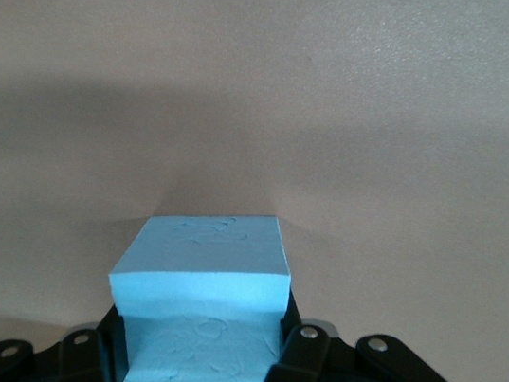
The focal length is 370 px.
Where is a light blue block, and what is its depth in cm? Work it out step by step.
Position in the image: (201, 284)
Endpoints: (116, 303), (286, 303)
Apparent size = 286 - 116 = 170 px
True size ~ 5.6 cm
Depth = focal length * true size / apparent size = 370 * 5.6 / 170 = 12.2 cm
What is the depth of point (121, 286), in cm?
11.7
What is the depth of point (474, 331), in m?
0.19
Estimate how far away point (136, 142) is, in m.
0.17
